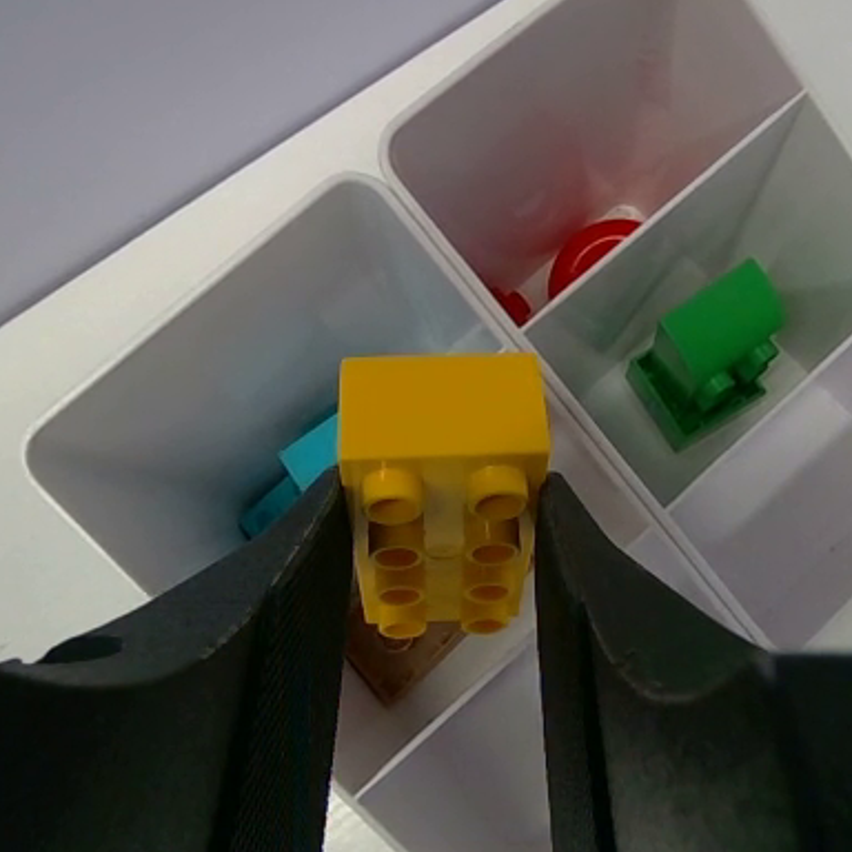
1. In a horizontally flipped copy of this photo, which side would the green brick at (x=717, y=353) be on compared with the yellow brick at (x=442, y=429), left or right?
left
2. If the camera image is displayed rotated a half-turn, which side, right or left, would the yellow brick at (x=442, y=429) be on relative to the green brick at (x=717, y=353)?
right
3. In a depth map where nearer surfaces are rendered brighter, which of the yellow brick at (x=442, y=429) or the green brick at (x=717, y=353) would appear brighter?
the yellow brick
4. A rope from the camera is just long enough to reach the yellow brick at (x=442, y=429). Would it reach the green brick at (x=717, y=353) too?
no
